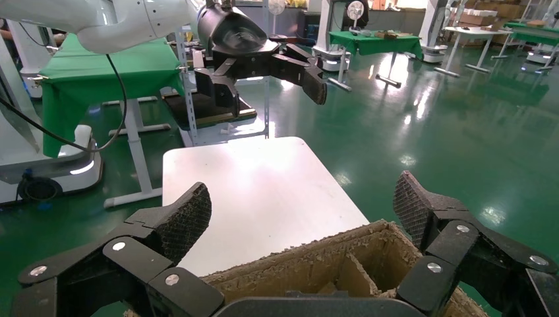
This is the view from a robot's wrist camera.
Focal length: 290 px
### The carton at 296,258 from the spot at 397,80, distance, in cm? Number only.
425.8

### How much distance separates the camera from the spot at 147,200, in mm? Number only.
1700

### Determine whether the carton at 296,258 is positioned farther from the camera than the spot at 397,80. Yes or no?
No.

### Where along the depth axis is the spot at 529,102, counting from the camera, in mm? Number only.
3520

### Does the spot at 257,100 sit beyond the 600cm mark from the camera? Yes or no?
No.

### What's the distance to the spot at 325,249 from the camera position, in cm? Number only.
42.1

